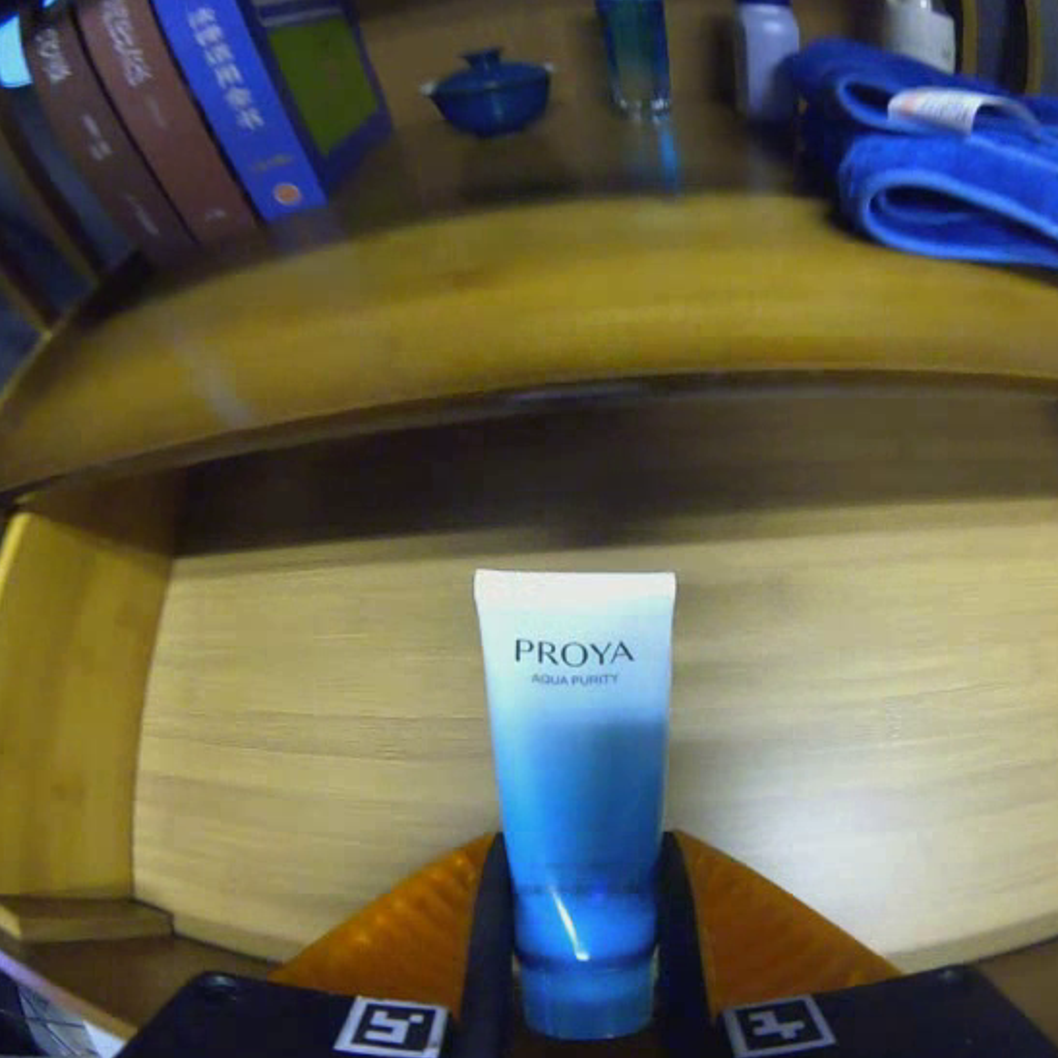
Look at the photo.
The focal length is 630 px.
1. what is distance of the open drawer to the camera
220 mm
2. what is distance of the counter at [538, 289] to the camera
169 mm
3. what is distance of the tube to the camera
127 mm
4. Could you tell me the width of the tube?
35 mm
